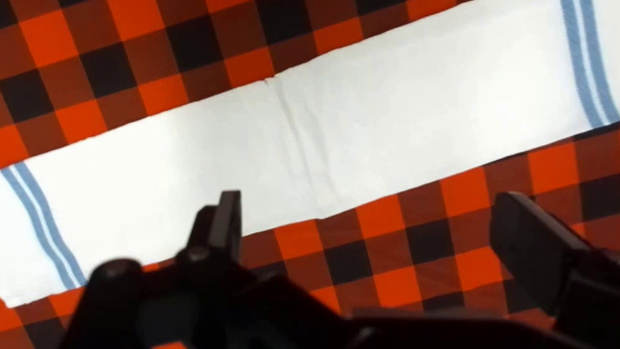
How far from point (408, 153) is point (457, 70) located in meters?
0.085

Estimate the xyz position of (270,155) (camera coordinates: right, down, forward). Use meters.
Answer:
(-0.037, -0.018, 0.425)

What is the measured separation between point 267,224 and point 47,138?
223mm

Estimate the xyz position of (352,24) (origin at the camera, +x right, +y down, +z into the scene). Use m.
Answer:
(0.037, -0.129, 0.390)

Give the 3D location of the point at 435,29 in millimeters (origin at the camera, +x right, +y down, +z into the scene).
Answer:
(107, -124, 395)

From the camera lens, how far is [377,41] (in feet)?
1.299

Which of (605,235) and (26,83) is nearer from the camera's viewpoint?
(26,83)

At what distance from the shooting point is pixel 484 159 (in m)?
0.435

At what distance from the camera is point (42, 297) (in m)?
0.465

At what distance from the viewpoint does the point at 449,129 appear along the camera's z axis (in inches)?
16.72

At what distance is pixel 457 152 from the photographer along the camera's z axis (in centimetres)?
43.2

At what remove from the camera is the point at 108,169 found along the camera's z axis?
42.2 centimetres

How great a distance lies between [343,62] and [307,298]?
13.01 inches

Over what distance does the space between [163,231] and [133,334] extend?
0.373 m

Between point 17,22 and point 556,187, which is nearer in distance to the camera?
point 17,22

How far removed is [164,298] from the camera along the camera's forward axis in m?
0.110

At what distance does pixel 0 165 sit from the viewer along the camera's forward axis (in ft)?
1.370

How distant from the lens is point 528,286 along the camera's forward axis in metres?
0.145

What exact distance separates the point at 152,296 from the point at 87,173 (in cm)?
36.2

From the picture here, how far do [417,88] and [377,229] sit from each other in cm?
14.0
